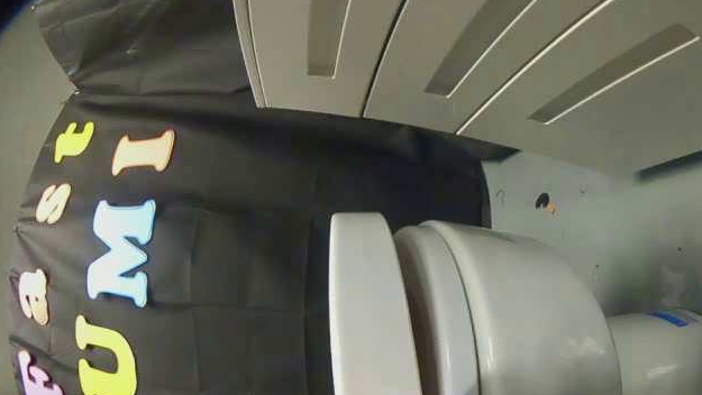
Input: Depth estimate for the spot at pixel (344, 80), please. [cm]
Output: The range from the camera to the spot at pixel (344, 80) is 37.1 centimeters.
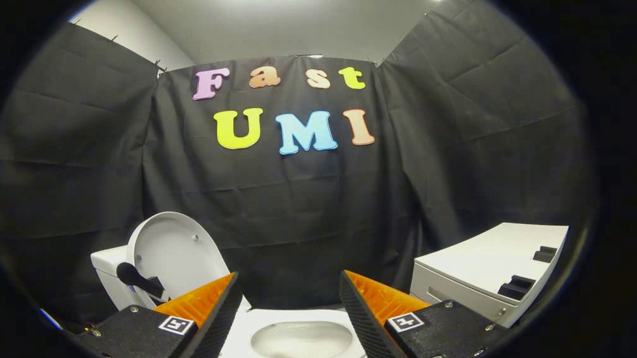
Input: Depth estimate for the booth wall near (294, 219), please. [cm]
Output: The range from the camera to the booth wall near (294, 219) is 109.6 centimeters.
